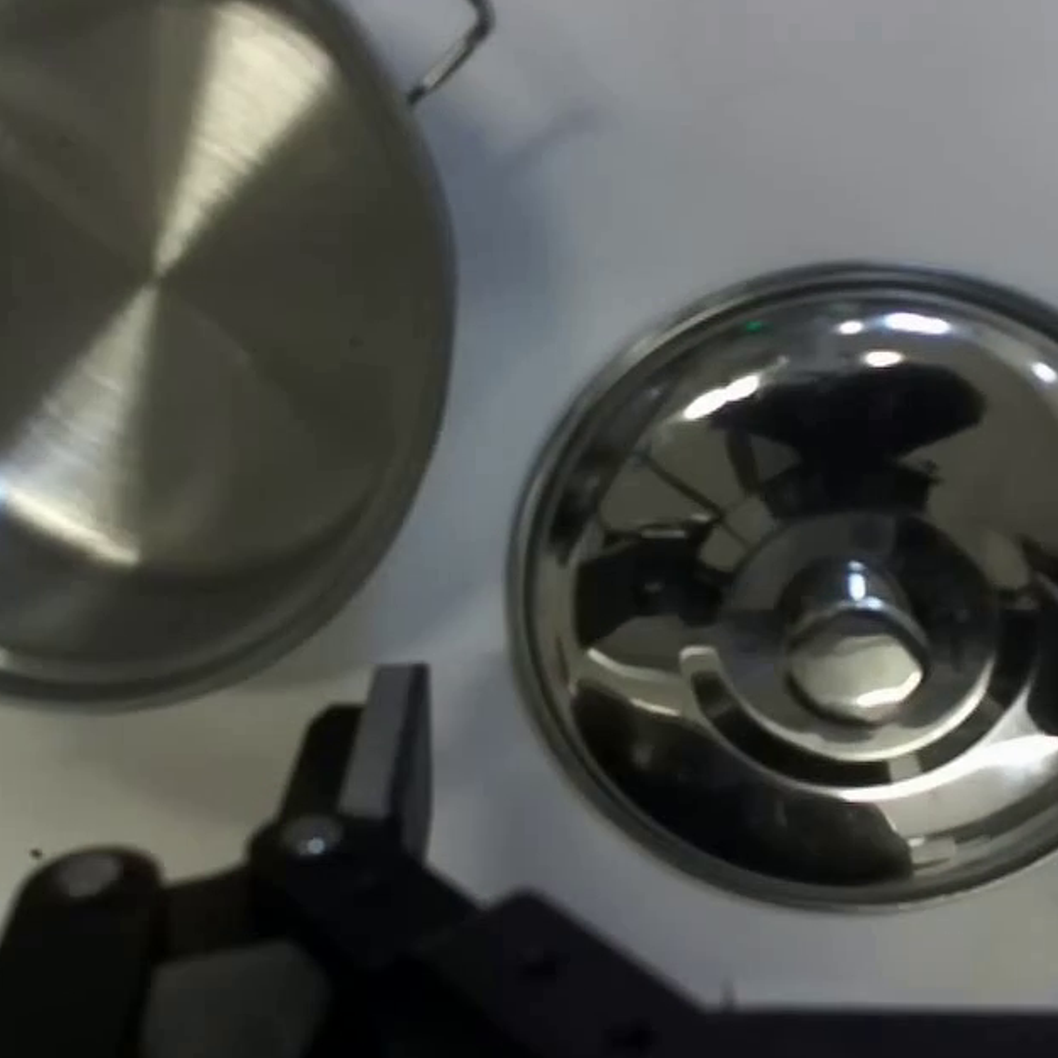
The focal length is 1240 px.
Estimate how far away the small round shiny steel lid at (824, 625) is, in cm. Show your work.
Actual span ≈ 9.5 cm
Endpoints: (665, 854), (1046, 309)
Span in the image = √((1046 - 665)² + (854 - 309)²) = 665 px
Distance = focal length · actual span / span in the image = 1240 · 9.5 / 665 = 17.7 cm
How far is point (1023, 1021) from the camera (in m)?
0.096
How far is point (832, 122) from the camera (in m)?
0.156
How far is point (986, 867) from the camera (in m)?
0.182
